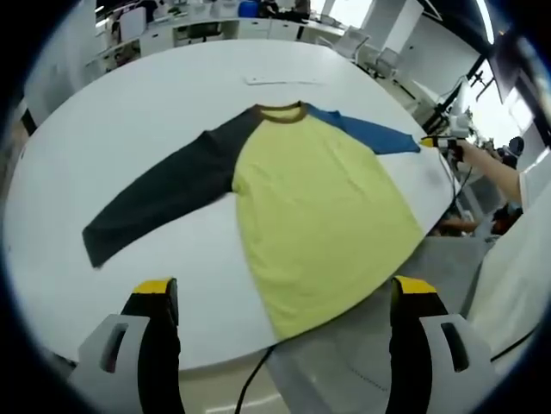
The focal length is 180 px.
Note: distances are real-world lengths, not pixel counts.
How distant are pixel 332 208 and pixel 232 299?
21.7 cm

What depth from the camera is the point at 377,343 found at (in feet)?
0.703

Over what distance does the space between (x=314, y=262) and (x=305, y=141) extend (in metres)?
0.240

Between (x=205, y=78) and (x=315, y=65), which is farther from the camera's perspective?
(x=315, y=65)

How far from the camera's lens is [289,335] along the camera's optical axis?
0.203m

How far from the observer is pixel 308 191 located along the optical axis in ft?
1.020

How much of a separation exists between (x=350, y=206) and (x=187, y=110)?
418 millimetres

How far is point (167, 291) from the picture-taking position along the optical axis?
0.231 feet

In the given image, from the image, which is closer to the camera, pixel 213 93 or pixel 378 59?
pixel 213 93

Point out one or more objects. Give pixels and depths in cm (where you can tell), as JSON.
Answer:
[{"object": "thin pale strip", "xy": [280, 82], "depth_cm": 48.0}, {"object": "dark grey sleeve", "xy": [164, 194], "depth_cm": 25.2}, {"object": "white table", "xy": [129, 112]}]

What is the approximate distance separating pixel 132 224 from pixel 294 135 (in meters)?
0.350

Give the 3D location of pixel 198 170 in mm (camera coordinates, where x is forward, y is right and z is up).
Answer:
(284, -144, 55)

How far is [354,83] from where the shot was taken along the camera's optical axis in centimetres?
62.5

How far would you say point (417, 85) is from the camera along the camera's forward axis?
1.381 meters

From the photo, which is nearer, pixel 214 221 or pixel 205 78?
pixel 214 221

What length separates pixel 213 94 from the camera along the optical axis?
1.292ft

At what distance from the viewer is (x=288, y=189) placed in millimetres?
304

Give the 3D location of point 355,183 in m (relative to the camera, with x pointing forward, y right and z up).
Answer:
(0.345, 0.146, 0.040)
